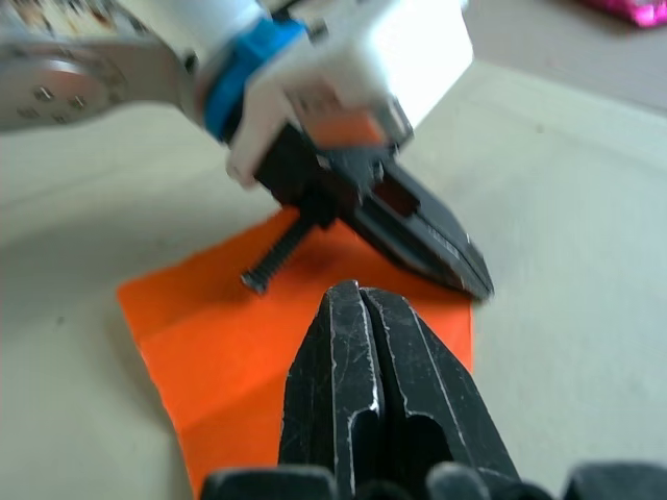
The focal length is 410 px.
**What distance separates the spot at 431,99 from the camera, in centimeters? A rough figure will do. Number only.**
11

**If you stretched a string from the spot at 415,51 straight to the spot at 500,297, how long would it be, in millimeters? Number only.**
122

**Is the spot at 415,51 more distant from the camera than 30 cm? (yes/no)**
No.

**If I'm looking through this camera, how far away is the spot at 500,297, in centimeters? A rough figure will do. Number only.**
19

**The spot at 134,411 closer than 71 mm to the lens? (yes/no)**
No.

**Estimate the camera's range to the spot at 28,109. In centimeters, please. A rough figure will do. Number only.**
16

